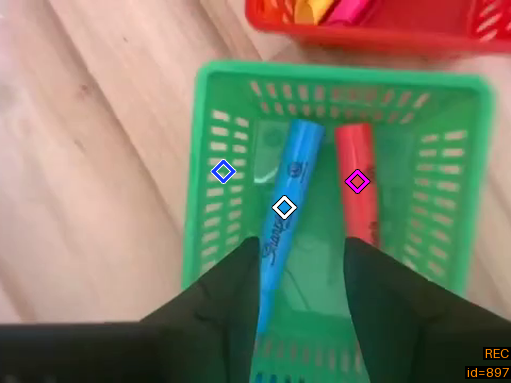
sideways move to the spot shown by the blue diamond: 3.4 cm to the left
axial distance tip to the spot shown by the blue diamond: 6.2 cm
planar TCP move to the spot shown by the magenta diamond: 3.2 cm to the right, 0.2 cm up
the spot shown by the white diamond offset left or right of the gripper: 0.4 cm to the left
